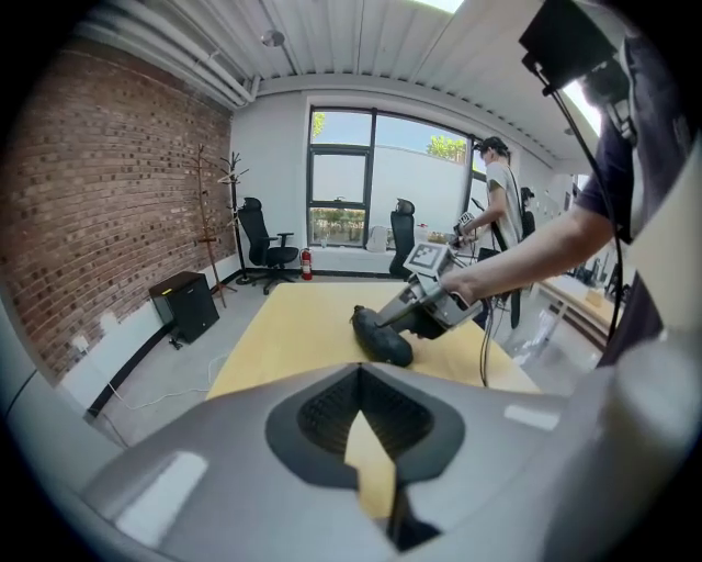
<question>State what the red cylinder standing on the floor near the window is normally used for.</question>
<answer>Putting out fires</answer>
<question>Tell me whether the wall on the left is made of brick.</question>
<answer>Yes, it's brick.</answer>
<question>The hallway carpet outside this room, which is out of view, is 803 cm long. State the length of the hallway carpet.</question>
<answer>The hallway carpet is 803 cm long.</answer>
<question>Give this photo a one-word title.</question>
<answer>Workspace</answer>
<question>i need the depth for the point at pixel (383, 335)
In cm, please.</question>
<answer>28.8 cm</answer>
